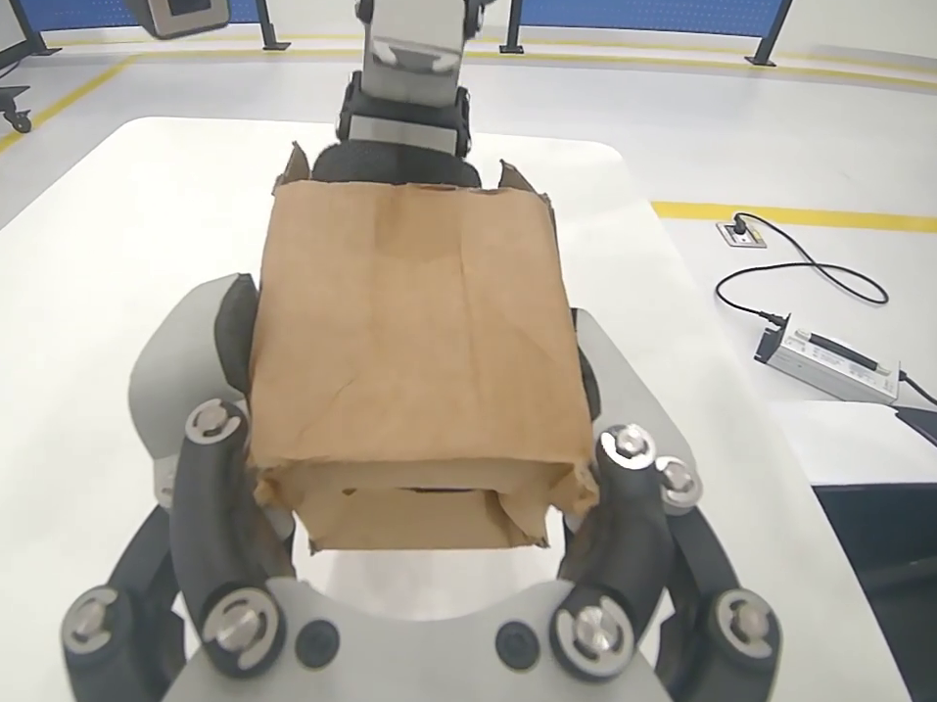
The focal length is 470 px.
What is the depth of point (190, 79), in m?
2.416
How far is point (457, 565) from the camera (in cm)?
21.8
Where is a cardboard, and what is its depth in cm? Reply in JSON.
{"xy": [418, 397], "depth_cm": 9.0}
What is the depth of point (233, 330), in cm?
9.7
